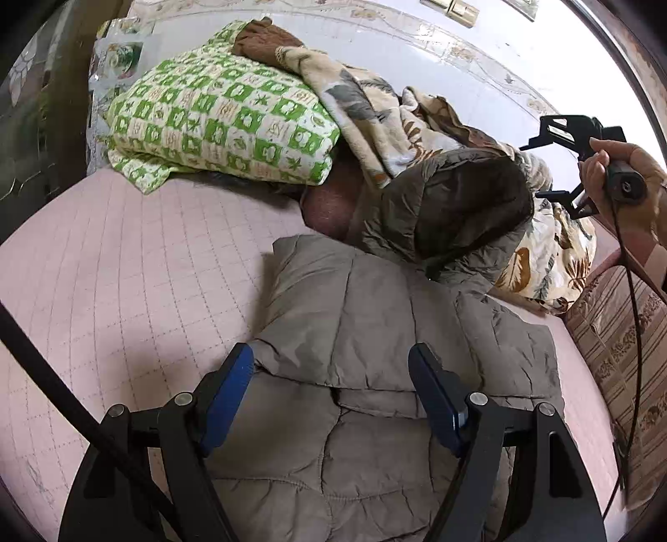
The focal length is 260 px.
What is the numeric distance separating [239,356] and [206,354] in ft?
0.47

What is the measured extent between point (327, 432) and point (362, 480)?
0.05 meters

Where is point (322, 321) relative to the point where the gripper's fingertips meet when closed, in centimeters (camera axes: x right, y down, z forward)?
(-0.8, 0.0, 7.5)

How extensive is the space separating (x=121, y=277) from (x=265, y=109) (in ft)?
1.00

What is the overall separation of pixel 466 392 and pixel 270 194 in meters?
0.48

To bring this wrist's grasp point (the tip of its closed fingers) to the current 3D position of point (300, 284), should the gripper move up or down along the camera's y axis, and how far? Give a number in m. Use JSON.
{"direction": "up", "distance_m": 0.029}

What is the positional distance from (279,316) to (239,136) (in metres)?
0.29

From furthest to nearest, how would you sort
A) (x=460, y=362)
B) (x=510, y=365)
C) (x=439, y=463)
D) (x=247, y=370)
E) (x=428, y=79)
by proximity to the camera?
1. (x=428, y=79)
2. (x=510, y=365)
3. (x=460, y=362)
4. (x=439, y=463)
5. (x=247, y=370)

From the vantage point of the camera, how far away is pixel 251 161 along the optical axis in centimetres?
35.5

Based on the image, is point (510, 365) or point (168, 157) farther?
point (168, 157)

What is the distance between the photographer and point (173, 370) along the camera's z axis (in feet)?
0.62

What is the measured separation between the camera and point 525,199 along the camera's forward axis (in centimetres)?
30.9

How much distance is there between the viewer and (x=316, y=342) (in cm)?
19.3

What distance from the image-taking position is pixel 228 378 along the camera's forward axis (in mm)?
86

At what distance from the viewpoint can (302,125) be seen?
1.061ft

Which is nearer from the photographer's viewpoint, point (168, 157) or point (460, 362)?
point (460, 362)

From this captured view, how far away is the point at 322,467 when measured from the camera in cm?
14.8

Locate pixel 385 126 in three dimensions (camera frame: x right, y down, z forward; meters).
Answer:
(0.096, -0.273, 0.396)

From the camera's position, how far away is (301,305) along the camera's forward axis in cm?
21.4

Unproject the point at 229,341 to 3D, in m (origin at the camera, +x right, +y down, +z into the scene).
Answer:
(-0.102, 0.063, 0.238)

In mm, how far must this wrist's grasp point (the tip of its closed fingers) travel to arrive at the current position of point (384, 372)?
83

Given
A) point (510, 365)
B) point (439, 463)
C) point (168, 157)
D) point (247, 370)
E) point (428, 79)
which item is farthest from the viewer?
point (428, 79)

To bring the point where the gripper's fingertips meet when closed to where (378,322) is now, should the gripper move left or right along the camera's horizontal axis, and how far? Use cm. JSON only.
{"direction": "right", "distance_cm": 4.0}

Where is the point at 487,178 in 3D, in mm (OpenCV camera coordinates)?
(225, -146, 304)

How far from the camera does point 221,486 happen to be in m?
0.11

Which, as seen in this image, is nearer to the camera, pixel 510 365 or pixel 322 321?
pixel 322 321

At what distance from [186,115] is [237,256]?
0.26 m
